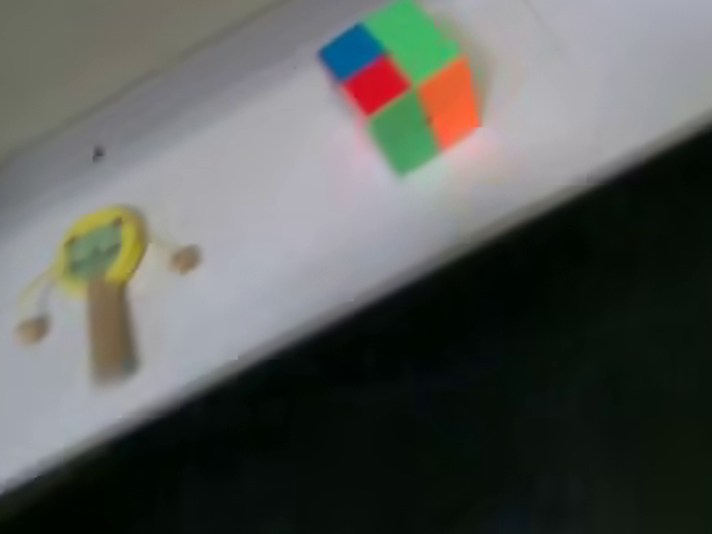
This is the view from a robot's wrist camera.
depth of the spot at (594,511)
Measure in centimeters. 28.2 cm
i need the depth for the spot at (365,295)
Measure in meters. 0.275 m
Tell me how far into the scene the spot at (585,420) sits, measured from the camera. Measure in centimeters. 30.0 cm
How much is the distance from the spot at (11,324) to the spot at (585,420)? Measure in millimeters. 313 mm
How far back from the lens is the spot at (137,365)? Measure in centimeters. 30.1 cm
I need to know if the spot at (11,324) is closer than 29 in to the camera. Yes
